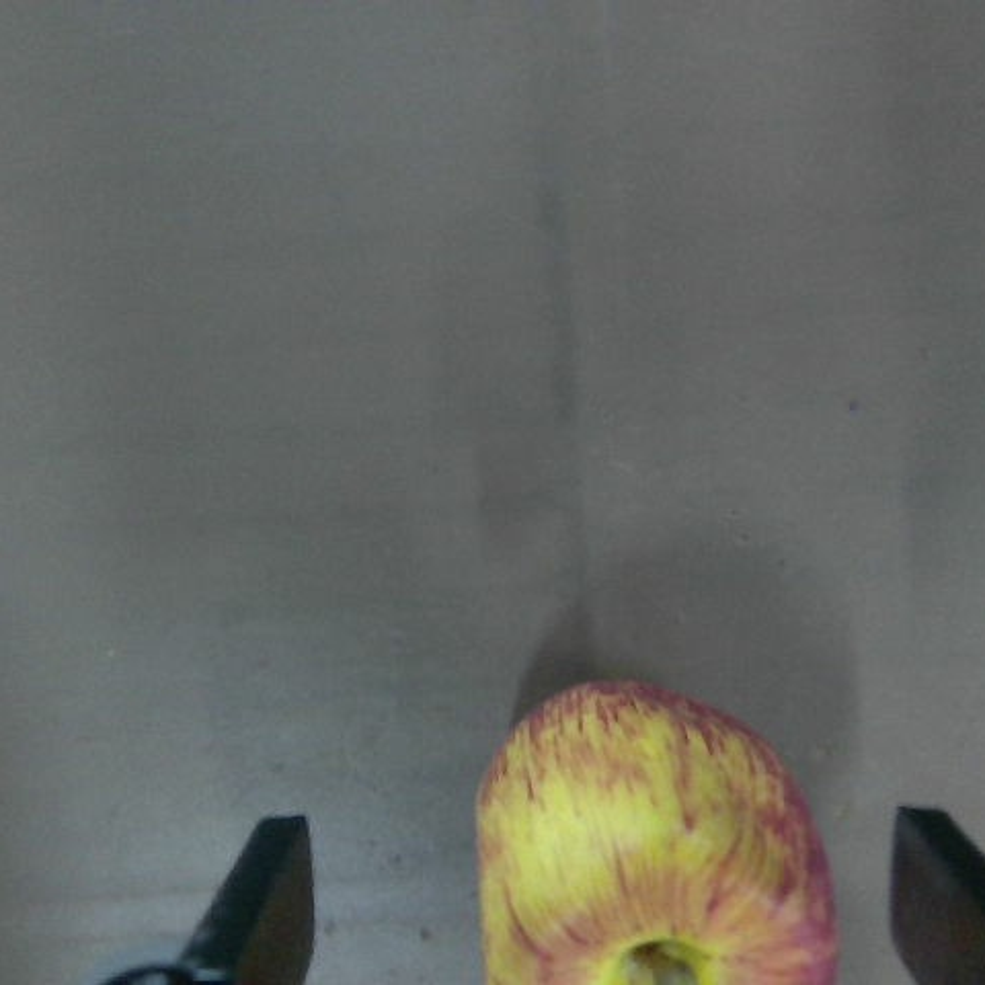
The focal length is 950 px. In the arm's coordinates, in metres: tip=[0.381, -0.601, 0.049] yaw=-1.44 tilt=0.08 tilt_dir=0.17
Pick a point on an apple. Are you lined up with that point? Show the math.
Apple: pixel (651, 846)
Spot straight below the gripper: (596, 838)
Gap right in the picture: about 0.008 m
Gap up in the picture: about 0.003 m
Picture right, in the arm's axes = (cos(yaw), sin(yaw)) = (cos(-1.44), sin(-1.44)) = (0.130, -0.991)
Picture up, in the arm's axes = (-sin(yaw), cos(yaw)) = (0.991, 0.130)
Move = gap right * picture right + gap up * picture up = 0.008 * (0.130, -0.991) + 0.003 * (0.991, 0.130) = (0.004, -0.008) m
Target = tip + move = (0.381, -0.601) + (0.004, -0.008) = (0.385, -0.609) m
Distance to move = sqrt(0.004^2 + (-0.008)^2) = 0.009 m
Lined up (within 0.02 m)? 0.009 < 0.02, so yes
